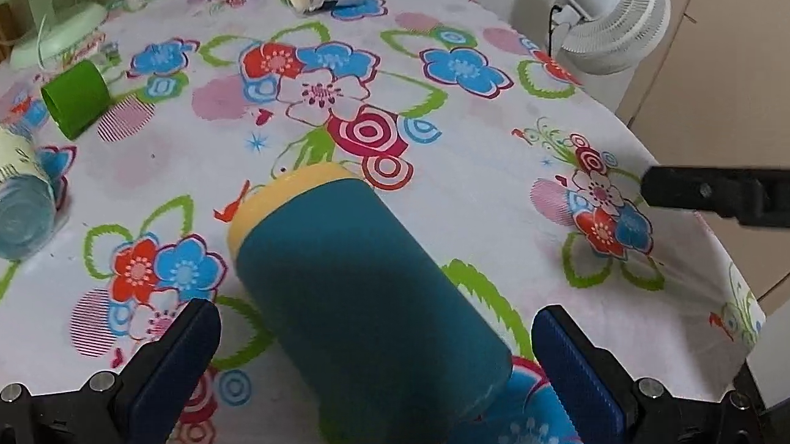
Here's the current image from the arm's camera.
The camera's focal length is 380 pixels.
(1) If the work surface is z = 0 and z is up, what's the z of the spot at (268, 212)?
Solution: 5.4 cm
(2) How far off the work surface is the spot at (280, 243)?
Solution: 5.2 cm
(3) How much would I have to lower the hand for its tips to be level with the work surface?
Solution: 3.8 cm
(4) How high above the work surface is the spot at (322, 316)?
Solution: 4.7 cm
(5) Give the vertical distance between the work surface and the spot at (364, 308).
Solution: 5.0 cm
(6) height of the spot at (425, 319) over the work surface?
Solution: 5.0 cm
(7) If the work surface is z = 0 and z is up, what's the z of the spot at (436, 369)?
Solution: 4.9 cm
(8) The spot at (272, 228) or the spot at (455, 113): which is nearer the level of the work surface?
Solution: the spot at (455, 113)
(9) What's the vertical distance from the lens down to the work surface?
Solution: 16.0 cm
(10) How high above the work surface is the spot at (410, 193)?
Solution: 0.0 cm
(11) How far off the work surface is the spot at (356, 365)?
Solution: 4.5 cm
